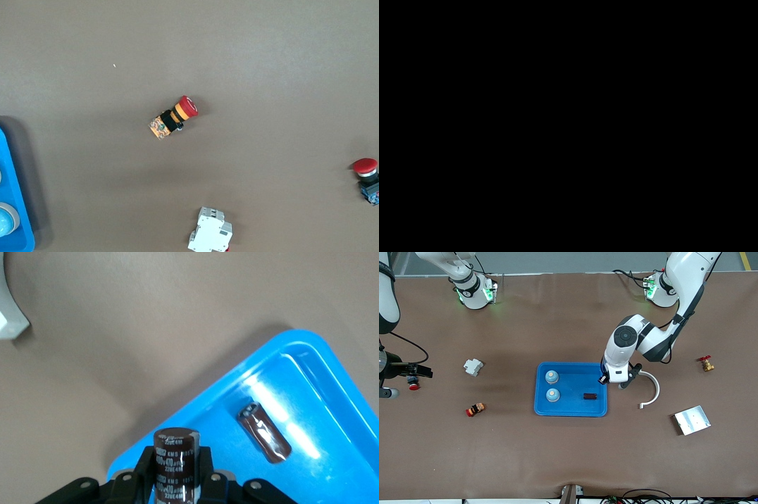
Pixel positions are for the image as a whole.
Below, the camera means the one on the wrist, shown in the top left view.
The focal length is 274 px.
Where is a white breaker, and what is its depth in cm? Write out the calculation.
Location: (210, 232)
Opposite edges: (197, 227), (230, 240)
Size in pixels = √((230 - 197)² + (240 - 227)²) = 35 px
Real size ≈ 6.4 cm
Depth = focal length × real size / size in pixels = 274 × 6.4 / 35 = 50.1 cm
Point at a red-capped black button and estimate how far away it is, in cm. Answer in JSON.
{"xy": [370, 181], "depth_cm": 45.9}
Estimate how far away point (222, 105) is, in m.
0.454
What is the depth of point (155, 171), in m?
0.491
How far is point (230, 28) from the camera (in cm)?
41.9
